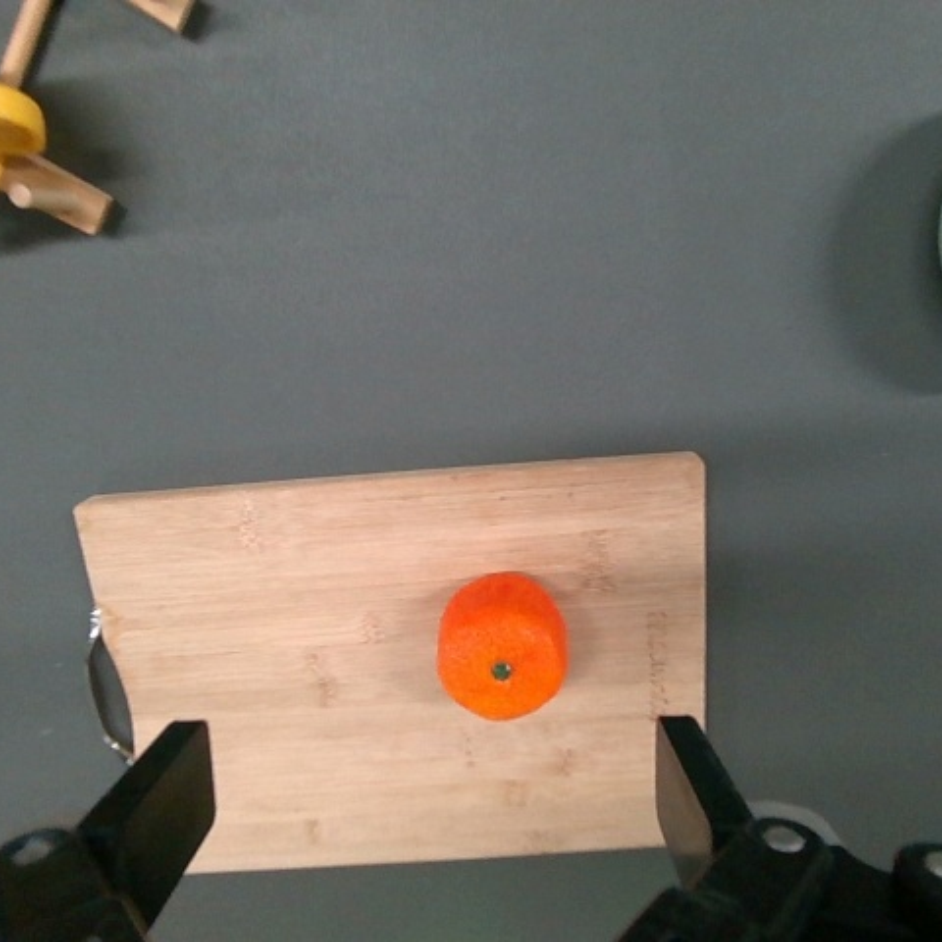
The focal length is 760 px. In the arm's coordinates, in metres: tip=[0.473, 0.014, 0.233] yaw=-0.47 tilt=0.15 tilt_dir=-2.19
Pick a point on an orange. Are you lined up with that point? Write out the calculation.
Orange: pixel (503, 627)
Going straight down, the gripper lands at: (474, 493)
Error right in the picture: about 0.013 m
Error up in the picture: about -0.053 m
Picture right, in the arm's axes = (cos(yaw), sin(yaw)) = (cos(-0.47), sin(-0.47)) = (0.892, -0.453)
Picture up, in the arm's axes = (-sin(yaw), cos(yaw)) = (0.453, 0.892)
Move = error right * picture right + error up * picture up = 0.013 * (0.892, -0.453) + (-0.053) * (0.453, 0.892) = (-0.012, -0.053) m
Goal = tip + move = (0.473, 0.014) + (-0.012, -0.053) = (0.461, -0.039) m
Length of the move = sqrt((-0.012)^2 + (-0.053)^2) = 0.054 m
Lined up (within 0.02 m)? 0.054 >= 0.02, so no
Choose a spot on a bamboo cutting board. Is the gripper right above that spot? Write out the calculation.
Bamboo cutting board: pixel (271, 609)
Going straight down, the gripper lands at: (474, 493)
Error right in the picture: about -0.113 m
Error up in the picture: about -0.065 m
Picture right, in the arm's axes = (cos(yaw), sin(yaw)) = (cos(-0.47), sin(-0.47)) = (0.892, -0.453)
Picture up, in the arm's axes = (-sin(yaw), cos(yaw)) = (0.453, 0.892)
Move = error right * picture right + error up * picture up = -0.113 * (0.892, -0.453) + (-0.065) * (0.453, 0.892) = (-0.130, -0.007) m
Goal = tip + move = (0.473, 0.014) + (-0.130, -0.007) = (0.343, 0.007) m
Length of the move = sqrt((-0.130)^2 + (-0.007)^2) = 0.130 m
Lined up (within 0.02 m)? 0.130 >= 0.02, so no
